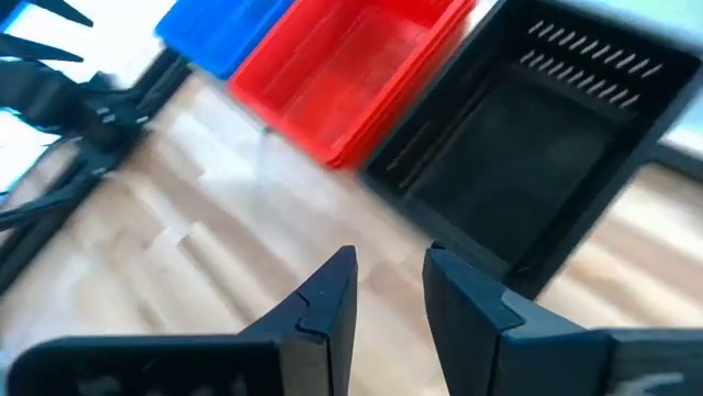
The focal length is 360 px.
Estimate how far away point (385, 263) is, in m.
0.405
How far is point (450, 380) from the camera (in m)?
0.082
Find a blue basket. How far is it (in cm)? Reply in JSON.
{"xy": [196, 31], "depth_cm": 35.3}
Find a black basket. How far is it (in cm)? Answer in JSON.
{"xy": [516, 149], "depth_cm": 24.0}
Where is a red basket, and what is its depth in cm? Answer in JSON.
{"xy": [345, 61], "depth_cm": 31.5}
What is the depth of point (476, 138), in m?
0.249
